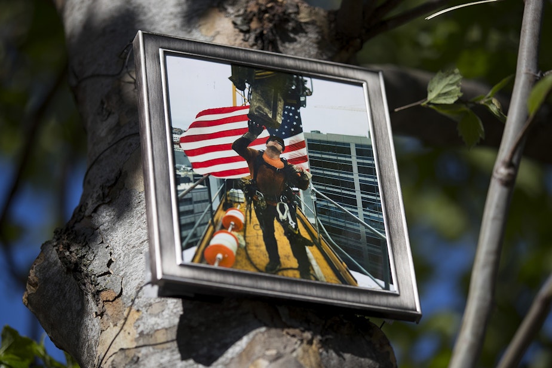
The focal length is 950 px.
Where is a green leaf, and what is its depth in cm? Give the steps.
Position in the image: (471, 128)
Edges: (468, 109), (472, 146)
Span in the image = √((472 - 468)² + (146 - 109)²) = 37 px
Real span ≈ 3.1 cm
Depth = focal length × real span / span in the image = 950 × 3.1 / 37 = 79.6 cm
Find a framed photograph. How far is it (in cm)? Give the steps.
Position in the image: (270, 180)
Edges: (134, 51), (420, 316)
Span in the image = √((420 - 134)² + (316 - 51)²) = 390 px
Real span ≈ 28.6 cm
Depth = focal length × real span / span in the image = 950 × 28.6 / 390 = 69.7 cm
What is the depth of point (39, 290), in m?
0.752
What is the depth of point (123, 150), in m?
0.779
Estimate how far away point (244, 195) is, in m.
0.681
